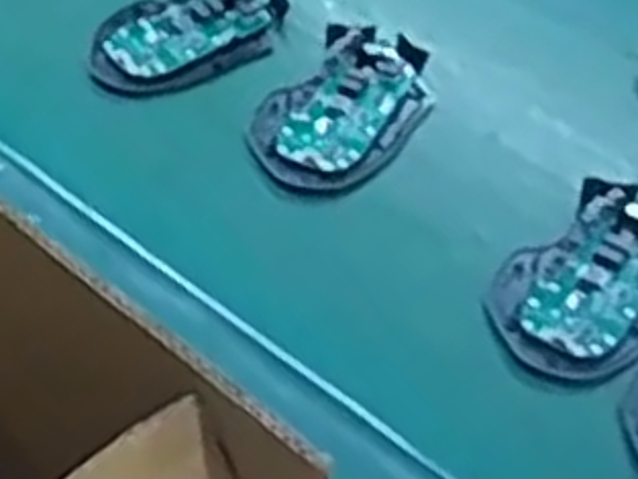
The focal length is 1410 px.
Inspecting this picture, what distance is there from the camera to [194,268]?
68.1 cm

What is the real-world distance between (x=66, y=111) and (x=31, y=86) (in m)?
0.029

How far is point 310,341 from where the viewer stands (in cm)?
64.9

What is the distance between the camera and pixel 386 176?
705 millimetres

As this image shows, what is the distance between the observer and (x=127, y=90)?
2.453ft

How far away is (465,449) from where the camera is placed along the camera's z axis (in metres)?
0.609

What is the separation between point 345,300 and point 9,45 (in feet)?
0.859

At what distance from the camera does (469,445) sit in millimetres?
610

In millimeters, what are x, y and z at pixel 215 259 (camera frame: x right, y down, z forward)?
(-50, 10, 681)

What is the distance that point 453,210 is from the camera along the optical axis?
0.691 meters

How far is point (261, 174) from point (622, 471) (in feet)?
0.749

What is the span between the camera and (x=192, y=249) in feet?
2.251

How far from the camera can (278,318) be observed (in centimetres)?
65.8

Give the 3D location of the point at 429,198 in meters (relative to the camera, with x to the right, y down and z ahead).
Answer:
(0.053, -0.020, 0.697)

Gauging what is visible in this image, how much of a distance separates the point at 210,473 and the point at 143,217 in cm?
18.5

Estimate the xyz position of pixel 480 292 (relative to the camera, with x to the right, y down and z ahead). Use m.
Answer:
(0.073, 0.024, 0.655)
